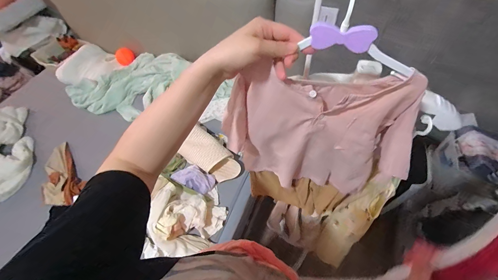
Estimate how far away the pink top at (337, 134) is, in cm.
49.9
